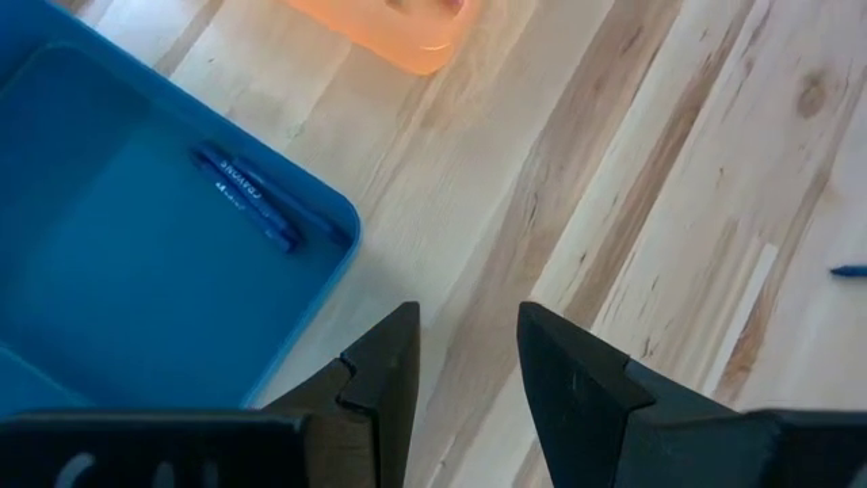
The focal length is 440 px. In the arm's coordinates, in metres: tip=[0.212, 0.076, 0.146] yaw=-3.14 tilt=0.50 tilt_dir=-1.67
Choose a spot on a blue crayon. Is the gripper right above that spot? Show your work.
Blue crayon: pixel (251, 197)
Going straight down, the gripper lands at: (440, 317)
Error right in the image: about -0.116 m
Error up in the image: about 0.072 m
Image right, in the arm's axes = (cos(yaw), sin(yaw)) = (cos(-3.14), sin(-3.14)) = (-1.000, -0.002)
Image up, in the arm's axes = (-sin(yaw), cos(yaw)) = (0.002, -1.000)
Move = error right * image right + error up * image up = -0.116 * (-1.000, -0.002) + 0.072 * (0.002, -1.000) = (0.116, -0.072) m
Target = tip + move = (0.212, 0.076) + (0.116, -0.072) = (0.328, 0.004) m
Length of the move = sqrt(0.116^2 + (-0.072)^2) = 0.137 m
Lined up (within 0.02 m)? 0.137 >= 0.02, so no
